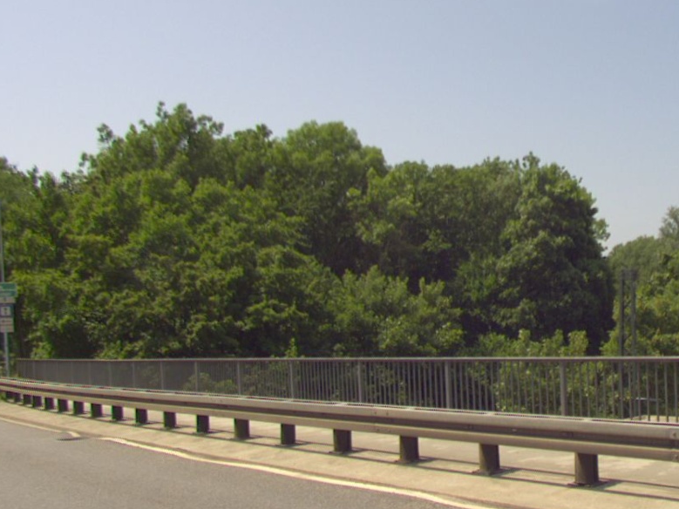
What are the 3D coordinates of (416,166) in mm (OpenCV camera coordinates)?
(6246, -6860, 70215)

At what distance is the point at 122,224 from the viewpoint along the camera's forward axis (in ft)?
154

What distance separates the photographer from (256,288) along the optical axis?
40.9 m

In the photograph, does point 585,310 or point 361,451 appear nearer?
point 361,451

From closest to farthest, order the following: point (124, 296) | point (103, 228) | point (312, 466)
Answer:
point (312, 466) < point (124, 296) < point (103, 228)

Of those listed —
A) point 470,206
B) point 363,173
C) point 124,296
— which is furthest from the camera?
point 470,206

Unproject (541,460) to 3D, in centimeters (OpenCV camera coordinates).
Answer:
(216, 214, 900)

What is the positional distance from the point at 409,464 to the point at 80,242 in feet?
122

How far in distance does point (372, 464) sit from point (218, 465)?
219cm

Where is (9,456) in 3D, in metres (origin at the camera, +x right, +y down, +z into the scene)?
(-4.38, 2.65, 12.22)

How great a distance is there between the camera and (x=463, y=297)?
64.1 meters

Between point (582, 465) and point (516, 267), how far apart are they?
5520 centimetres

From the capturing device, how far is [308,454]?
1081 centimetres

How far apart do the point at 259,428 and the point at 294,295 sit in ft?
85.0

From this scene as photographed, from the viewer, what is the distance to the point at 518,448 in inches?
389

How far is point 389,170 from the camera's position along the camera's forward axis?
64.3m

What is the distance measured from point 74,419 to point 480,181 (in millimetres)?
56256

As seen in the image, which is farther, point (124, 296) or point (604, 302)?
point (604, 302)

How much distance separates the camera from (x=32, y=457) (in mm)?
12113

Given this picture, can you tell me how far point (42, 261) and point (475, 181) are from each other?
3653cm

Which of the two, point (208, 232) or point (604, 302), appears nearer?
point (208, 232)

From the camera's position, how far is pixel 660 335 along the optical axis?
45.1 metres

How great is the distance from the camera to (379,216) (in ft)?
216
